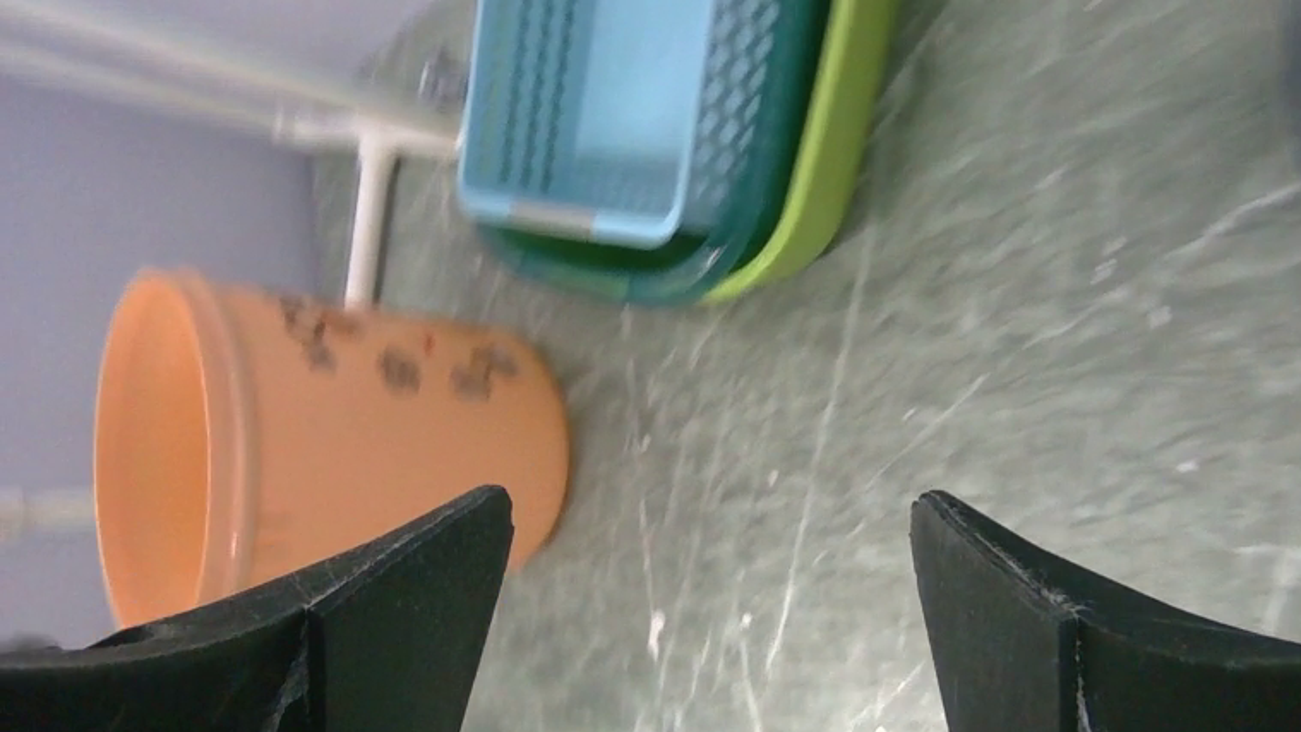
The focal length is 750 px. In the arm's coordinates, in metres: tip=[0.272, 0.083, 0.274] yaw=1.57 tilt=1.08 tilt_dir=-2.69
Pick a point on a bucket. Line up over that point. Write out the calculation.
Bucket: at (343, 446)
Spot straight below the gripper: (1082, 464)
Gap right in the picture ≈ -0.347 m
Gap up in the picture ≈ 0.008 m
Picture right, in the arm's axes = (cos(yaw), sin(yaw)) = (cos(1.57), sin(1.57)) = (0.001, 1.000)
Picture up, in the arm's axes = (-sin(yaw), cos(yaw)) = (-1.000, 0.001)
Move = gap right × picture right + gap up × picture up = -0.347 × (0.001, 1.000) + 0.008 × (-1.000, 0.001) = (-0.008, -0.347) m
New position = tip + move = (0.272, 0.083) + (-0.008, -0.347) = (0.264, -0.264) m
Length of the move = √((-0.008)² + (-0.347)²) = 0.347 m
Already lined up (within 0.02 m)? 0.347 ≥ 0.02, so no
